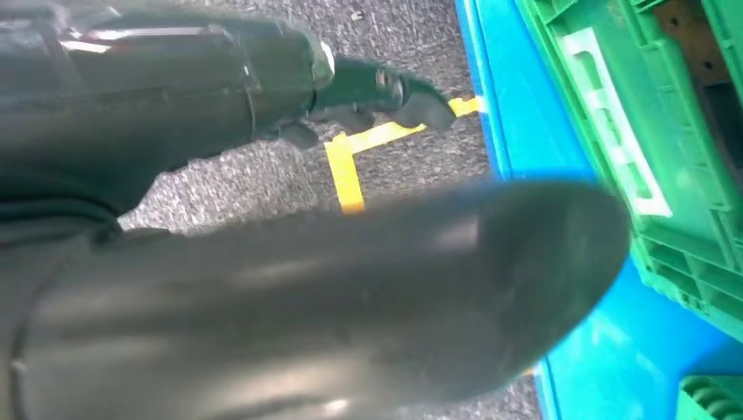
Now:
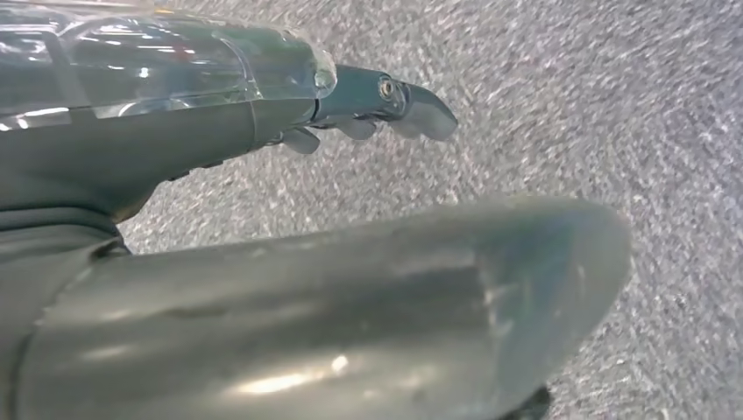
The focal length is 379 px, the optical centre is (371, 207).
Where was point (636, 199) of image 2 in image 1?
hidden
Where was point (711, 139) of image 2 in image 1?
hidden
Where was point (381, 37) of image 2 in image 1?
out of view
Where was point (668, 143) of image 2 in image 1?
hidden
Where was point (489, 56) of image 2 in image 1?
out of view
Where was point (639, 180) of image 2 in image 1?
hidden
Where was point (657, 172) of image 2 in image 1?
hidden
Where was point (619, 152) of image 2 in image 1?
hidden
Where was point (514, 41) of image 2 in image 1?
out of view
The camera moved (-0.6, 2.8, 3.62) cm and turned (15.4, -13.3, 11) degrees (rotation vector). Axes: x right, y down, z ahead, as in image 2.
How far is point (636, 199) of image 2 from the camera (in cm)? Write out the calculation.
In image 1: hidden, so can't triangulate
Depth ≈ 55.1 cm
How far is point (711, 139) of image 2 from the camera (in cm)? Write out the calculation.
In image 1: hidden, so can't triangulate
Depth ≈ 53.8 cm
